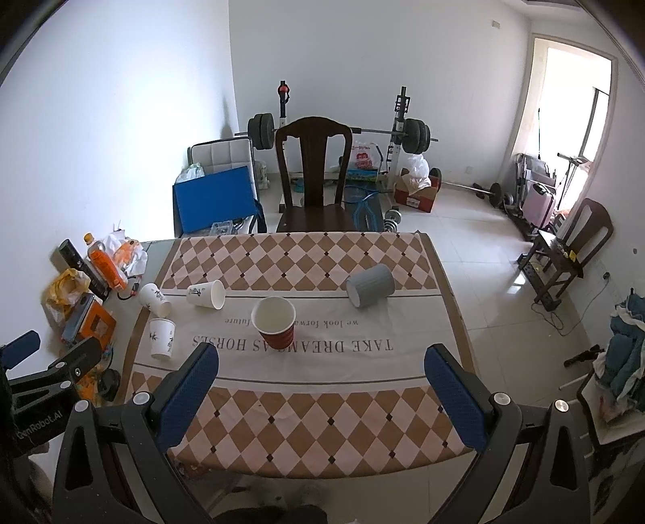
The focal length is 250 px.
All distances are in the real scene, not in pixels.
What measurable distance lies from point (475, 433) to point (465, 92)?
2862 mm

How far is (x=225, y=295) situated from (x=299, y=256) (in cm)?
24.7

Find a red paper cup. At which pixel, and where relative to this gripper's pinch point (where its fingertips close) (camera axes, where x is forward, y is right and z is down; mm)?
(276, 323), offset (386, -94, 67)

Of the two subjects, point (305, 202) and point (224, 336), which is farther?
point (305, 202)

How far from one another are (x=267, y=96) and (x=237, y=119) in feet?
1.242

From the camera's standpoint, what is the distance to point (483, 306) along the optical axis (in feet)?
4.868

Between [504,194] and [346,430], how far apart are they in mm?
3109

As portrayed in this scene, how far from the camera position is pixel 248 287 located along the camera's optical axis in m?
0.671

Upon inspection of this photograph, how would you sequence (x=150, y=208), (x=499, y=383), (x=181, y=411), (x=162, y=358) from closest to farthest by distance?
1. (x=181, y=411)
2. (x=162, y=358)
3. (x=150, y=208)
4. (x=499, y=383)

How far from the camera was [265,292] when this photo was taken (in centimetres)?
66.2

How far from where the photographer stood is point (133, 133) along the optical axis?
2.337 feet

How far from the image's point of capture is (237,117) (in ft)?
6.599

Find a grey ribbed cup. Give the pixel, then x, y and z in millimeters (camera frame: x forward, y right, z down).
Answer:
[370,285], at (582, 118, 28)

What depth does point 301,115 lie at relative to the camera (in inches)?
80.10

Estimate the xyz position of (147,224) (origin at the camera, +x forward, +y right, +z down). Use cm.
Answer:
(95.5, -81.8, -23.4)

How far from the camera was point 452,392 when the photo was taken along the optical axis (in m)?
0.084

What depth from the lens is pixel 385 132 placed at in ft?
6.008

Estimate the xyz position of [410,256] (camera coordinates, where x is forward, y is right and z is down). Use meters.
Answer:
(0.754, 0.288, -0.057)

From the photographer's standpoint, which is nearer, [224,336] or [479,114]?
[224,336]
